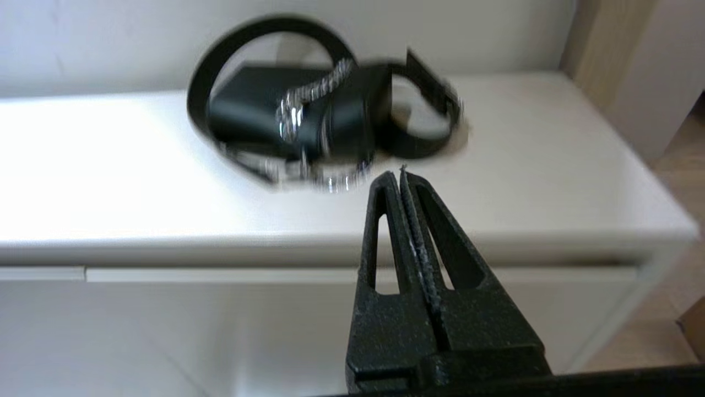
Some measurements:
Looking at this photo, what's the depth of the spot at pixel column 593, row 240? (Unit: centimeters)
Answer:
26.3 cm
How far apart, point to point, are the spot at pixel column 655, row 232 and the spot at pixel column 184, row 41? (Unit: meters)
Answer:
0.569 m
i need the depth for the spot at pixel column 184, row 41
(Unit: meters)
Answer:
0.491 m
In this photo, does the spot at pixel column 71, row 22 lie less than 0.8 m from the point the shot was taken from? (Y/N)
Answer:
Y
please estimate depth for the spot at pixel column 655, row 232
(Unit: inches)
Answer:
10.1 in
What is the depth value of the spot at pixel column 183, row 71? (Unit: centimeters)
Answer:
52.2 cm
